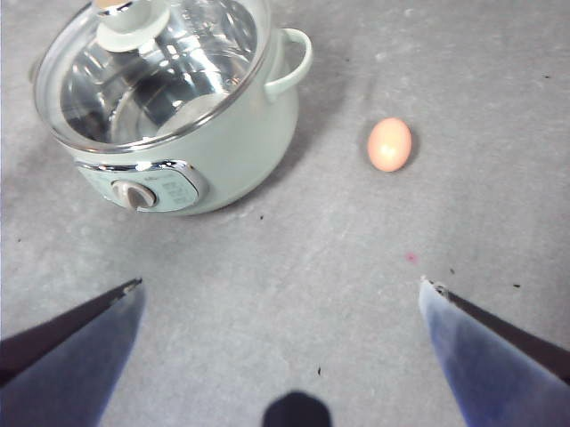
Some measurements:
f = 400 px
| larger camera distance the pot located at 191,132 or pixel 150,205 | pixel 150,205 |
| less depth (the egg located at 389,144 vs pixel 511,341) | pixel 511,341 |
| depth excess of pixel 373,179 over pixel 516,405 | 332 mm |
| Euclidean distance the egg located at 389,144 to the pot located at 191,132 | 191 mm |
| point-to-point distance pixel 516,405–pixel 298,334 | 287 mm |
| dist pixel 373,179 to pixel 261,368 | 217 mm |
